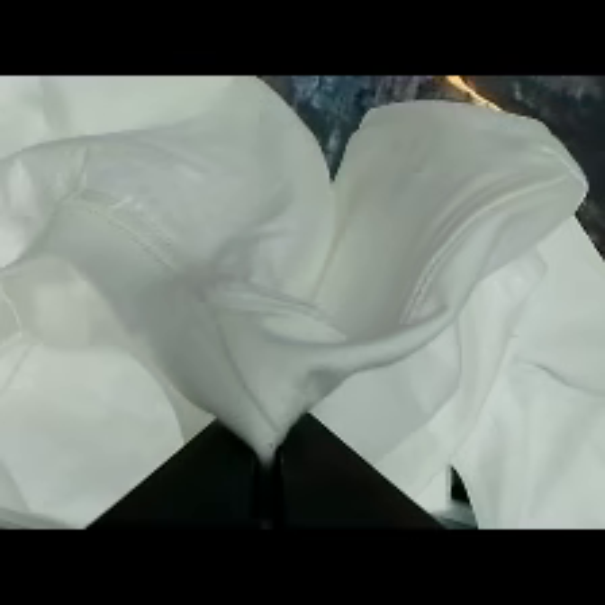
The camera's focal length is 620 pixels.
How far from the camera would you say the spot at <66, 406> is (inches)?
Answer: Around 16.4 inches.
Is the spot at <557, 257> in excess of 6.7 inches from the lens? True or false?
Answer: true
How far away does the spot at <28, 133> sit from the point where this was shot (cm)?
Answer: Close to 33.4 centimeters.
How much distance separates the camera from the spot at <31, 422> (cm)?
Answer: Estimated at 42.1 centimeters.
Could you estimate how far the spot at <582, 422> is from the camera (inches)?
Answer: Looks like 14.9 inches.
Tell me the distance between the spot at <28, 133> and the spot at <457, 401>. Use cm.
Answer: Estimated: 28.4 centimeters.
